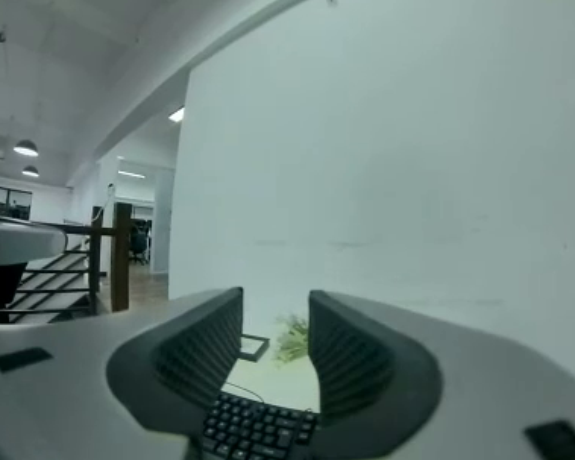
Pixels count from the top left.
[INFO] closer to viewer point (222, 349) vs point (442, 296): Point (222, 349).
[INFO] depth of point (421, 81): 52.0cm.
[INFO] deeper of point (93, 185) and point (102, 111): Point (93, 185).
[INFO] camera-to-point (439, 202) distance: 52.6cm.
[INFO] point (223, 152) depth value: 98.6cm.
